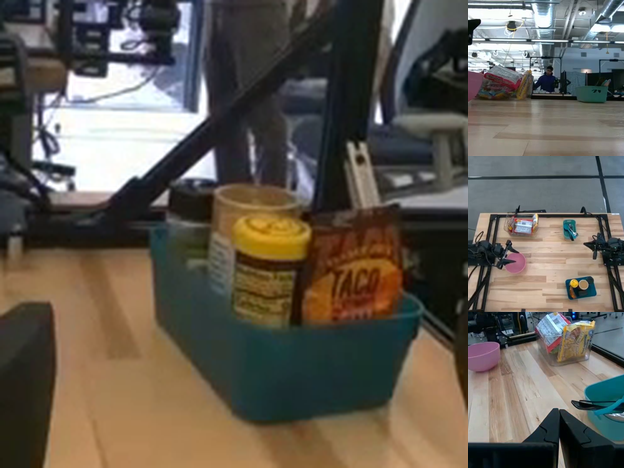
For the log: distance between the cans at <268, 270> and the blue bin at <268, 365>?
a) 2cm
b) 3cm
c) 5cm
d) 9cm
c
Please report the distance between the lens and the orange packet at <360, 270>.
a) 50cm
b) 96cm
a
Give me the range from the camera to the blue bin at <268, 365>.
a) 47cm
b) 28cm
a
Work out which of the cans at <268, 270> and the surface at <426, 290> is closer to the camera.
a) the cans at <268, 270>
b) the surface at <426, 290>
a
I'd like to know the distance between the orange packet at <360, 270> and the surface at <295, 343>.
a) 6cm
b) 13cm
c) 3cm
a
